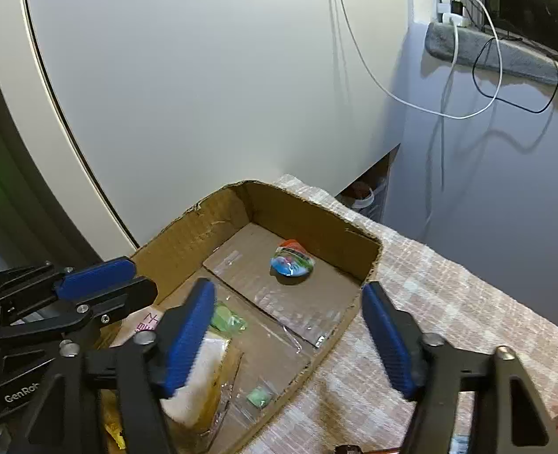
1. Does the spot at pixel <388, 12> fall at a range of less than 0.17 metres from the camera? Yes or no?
no
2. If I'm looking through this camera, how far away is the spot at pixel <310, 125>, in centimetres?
Roughly 38.1 centimetres from the viewpoint.
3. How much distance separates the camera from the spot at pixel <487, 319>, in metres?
It's about 0.188 metres away.
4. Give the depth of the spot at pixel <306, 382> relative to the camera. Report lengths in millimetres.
It's roughly 190 millimetres from the lens.
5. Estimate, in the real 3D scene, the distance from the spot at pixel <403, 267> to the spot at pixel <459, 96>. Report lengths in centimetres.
Looks like 45.2 centimetres.
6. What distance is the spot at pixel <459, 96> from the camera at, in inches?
Around 17.2 inches.
